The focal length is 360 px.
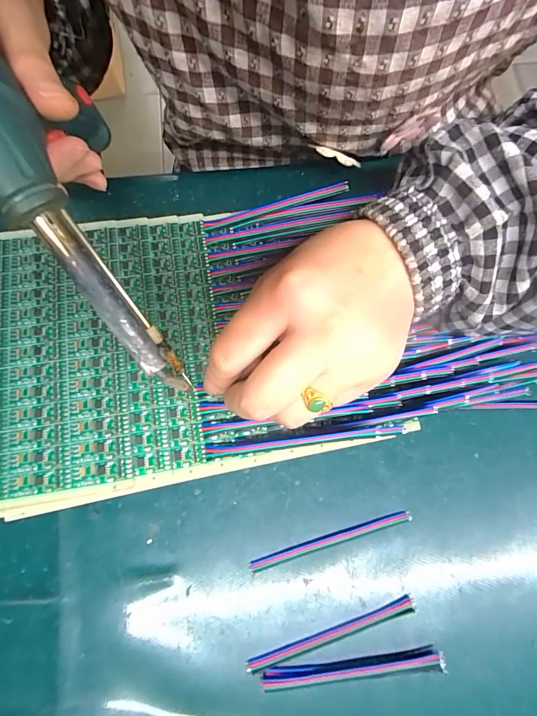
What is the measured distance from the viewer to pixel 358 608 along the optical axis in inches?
7.94

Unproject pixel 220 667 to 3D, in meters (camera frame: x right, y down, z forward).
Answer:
(-0.026, 0.168, 0.193)

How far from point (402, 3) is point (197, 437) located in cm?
22.4

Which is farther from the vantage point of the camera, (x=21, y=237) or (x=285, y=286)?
(x=21, y=237)

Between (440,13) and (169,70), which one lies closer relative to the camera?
(440,13)

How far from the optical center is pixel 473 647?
0.197 meters

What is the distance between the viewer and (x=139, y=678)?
0.193 metres

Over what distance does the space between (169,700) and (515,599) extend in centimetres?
19.9

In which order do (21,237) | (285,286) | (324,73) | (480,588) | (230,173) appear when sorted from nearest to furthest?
(285,286) → (324,73) → (480,588) → (21,237) → (230,173)

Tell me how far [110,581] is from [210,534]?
0.061 metres

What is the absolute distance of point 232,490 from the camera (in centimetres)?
21.7

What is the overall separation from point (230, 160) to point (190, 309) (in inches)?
6.02

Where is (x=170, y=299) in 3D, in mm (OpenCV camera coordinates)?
(-61, -37, 224)

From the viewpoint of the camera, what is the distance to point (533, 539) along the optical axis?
0.681ft

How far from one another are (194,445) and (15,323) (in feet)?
0.424

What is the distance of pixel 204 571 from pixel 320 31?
11.06 inches

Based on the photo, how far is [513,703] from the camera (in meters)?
0.191

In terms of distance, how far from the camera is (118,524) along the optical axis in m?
0.212

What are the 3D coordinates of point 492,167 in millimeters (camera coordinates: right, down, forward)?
(104, -88, 165)

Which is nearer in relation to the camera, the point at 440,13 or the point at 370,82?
the point at 440,13

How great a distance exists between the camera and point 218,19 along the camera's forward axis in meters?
0.177

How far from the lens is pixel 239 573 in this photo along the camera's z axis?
206mm

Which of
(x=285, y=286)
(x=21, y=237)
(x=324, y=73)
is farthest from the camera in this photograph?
(x=21, y=237)
